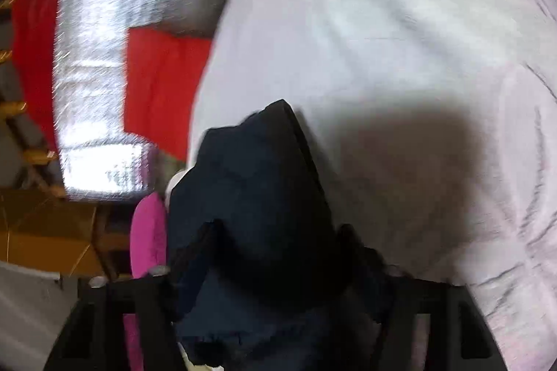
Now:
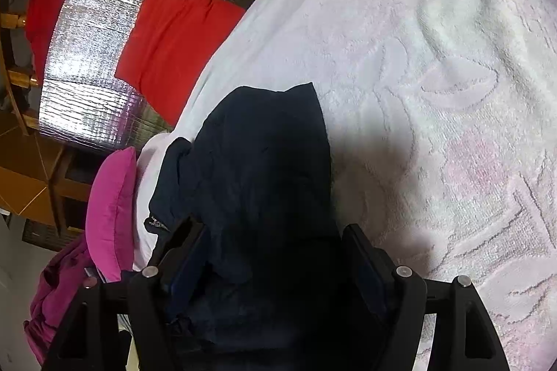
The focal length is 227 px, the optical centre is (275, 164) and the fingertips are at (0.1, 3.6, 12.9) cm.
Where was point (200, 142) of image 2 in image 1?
[201, 173]
